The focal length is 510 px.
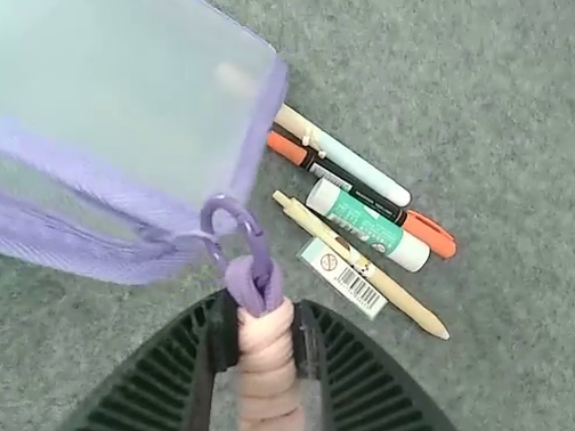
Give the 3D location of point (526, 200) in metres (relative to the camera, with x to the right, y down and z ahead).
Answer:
(0.166, -0.011, 0.353)

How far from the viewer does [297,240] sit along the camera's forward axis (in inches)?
12.41

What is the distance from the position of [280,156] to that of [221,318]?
0.211 metres

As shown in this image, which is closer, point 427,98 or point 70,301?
point 70,301

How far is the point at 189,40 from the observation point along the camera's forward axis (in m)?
0.289

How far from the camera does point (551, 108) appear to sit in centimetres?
36.3

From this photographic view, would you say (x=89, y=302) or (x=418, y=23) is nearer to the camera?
(x=89, y=302)

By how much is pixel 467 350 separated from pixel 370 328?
0.070 meters

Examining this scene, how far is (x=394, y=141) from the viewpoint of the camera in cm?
33.5

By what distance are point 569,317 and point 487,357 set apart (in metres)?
0.070

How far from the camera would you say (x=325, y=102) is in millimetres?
327

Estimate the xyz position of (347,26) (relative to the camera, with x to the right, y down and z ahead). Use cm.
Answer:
(3.9, -12.2, 33.4)

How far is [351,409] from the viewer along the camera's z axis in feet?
0.297

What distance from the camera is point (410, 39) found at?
13.52 inches

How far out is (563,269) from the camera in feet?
1.162

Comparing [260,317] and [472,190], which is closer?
[260,317]

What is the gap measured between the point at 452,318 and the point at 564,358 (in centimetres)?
9.0
